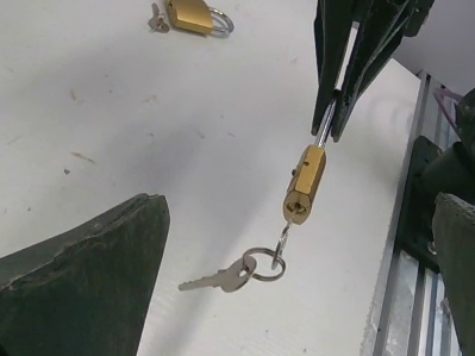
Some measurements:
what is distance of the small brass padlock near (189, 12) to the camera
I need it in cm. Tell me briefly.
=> Measured from the camera, the small brass padlock near (189, 12) is 45.9 cm away.
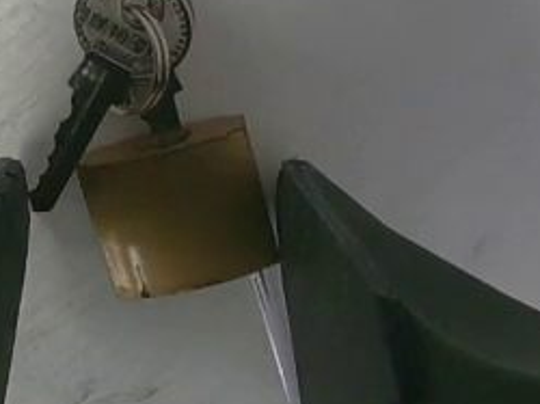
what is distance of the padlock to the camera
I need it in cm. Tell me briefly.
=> Measured from the camera, the padlock is 14.0 cm away.
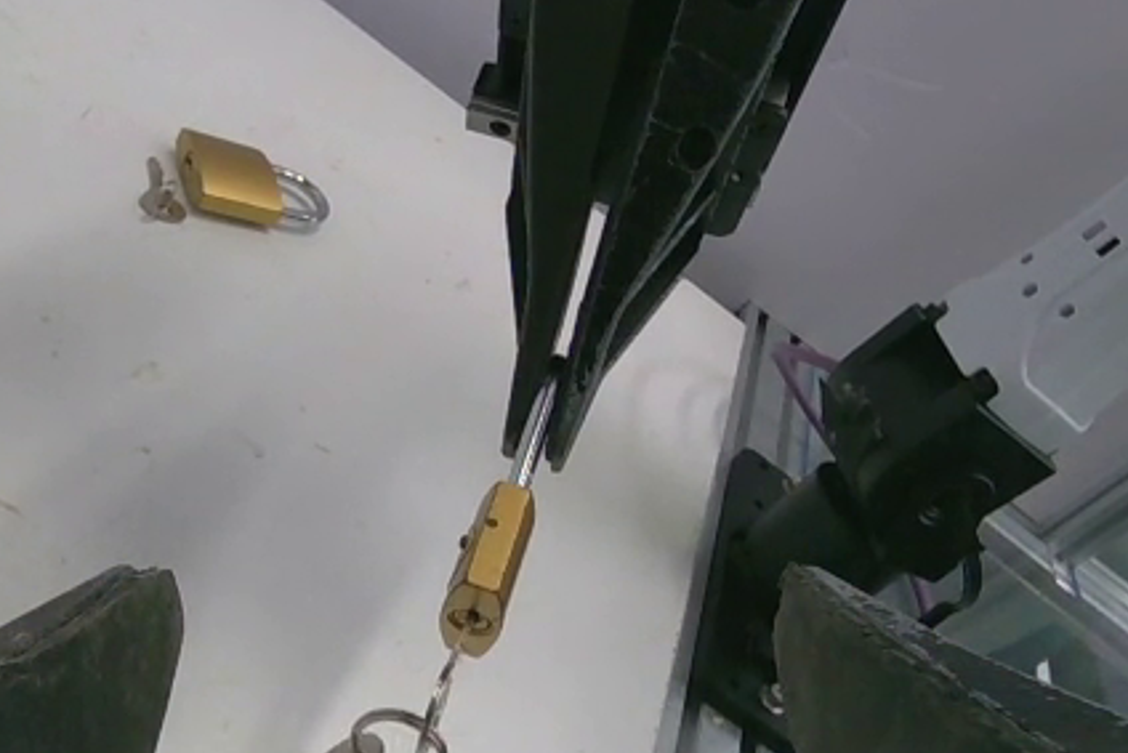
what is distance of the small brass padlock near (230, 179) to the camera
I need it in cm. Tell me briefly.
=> Measured from the camera, the small brass padlock near (230, 179) is 46.2 cm away.
